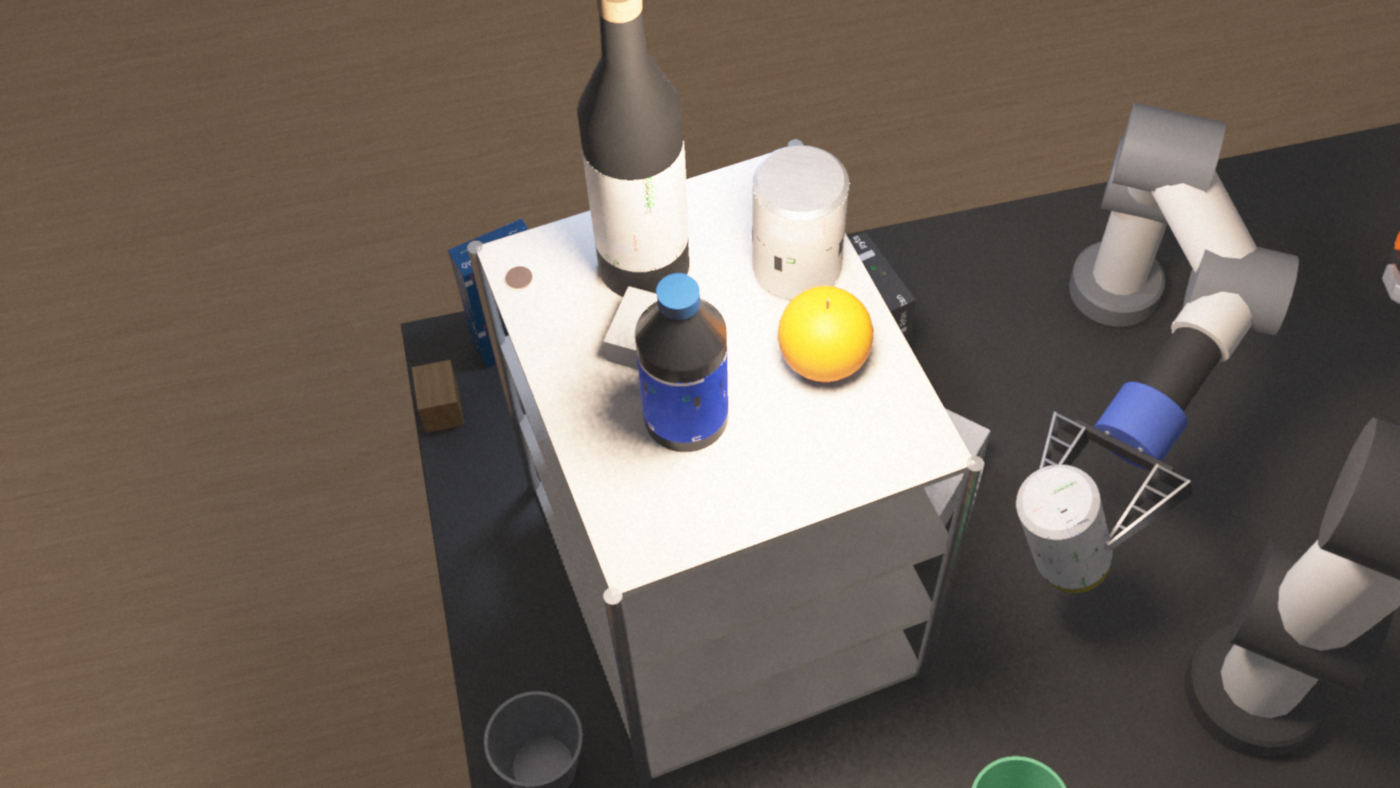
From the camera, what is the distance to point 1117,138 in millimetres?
3109

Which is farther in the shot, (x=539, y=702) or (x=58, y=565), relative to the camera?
(x=58, y=565)

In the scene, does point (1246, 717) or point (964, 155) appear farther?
point (964, 155)

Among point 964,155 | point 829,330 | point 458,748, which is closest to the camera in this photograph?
point 829,330

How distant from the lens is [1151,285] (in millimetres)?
1705

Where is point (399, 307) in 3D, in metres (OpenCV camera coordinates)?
(-0.578, -0.166, 2.930)

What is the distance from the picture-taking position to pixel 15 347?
9.527ft

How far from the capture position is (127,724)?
2495 millimetres

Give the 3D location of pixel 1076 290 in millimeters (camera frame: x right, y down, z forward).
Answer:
(424, -117, 1717)

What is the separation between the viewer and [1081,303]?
1717 mm

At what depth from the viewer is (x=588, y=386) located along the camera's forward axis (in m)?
1.197

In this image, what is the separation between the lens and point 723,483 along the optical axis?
1.147 meters

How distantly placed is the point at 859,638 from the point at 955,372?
0.427m

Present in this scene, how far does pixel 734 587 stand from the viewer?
1250mm

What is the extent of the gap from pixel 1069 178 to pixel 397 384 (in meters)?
1.386

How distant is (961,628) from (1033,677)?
0.277ft

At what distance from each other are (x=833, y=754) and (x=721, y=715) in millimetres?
114
